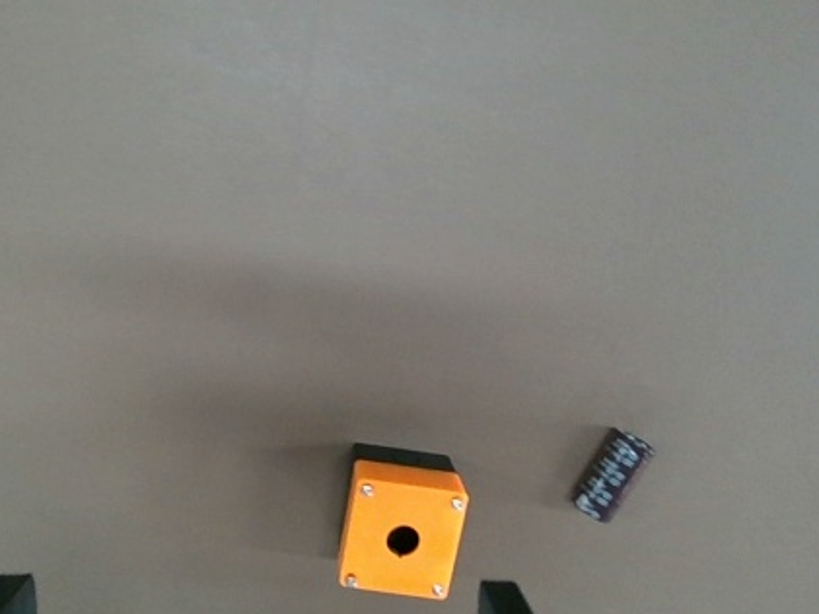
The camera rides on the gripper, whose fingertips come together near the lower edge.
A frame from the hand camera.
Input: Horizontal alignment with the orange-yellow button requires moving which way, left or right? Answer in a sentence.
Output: The answer is right.
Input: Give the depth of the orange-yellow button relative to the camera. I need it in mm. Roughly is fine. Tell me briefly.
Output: Around 481 mm.
